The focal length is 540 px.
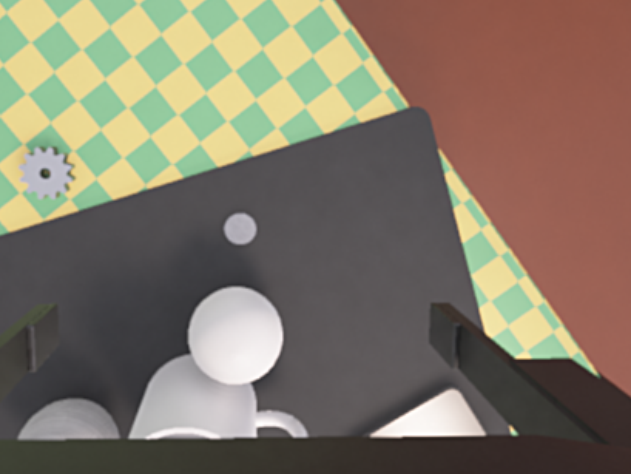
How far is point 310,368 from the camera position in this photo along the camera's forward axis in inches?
17.24

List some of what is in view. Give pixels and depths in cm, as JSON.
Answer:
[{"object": "ball", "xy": [235, 335], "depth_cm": 35.6}, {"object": "gear", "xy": [39, 175], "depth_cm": 37.0}, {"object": "coin", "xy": [239, 229], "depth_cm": 40.3}]

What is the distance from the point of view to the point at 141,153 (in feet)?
1.261

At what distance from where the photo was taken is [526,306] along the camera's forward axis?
0.448m

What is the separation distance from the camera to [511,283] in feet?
1.450

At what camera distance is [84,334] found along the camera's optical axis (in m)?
0.410

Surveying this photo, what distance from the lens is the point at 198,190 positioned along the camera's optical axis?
1.292 feet

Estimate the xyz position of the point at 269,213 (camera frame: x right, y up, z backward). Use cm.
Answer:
(-3.6, 1.8, -40.4)

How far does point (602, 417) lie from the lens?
9.9cm

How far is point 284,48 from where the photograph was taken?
37.9 centimetres
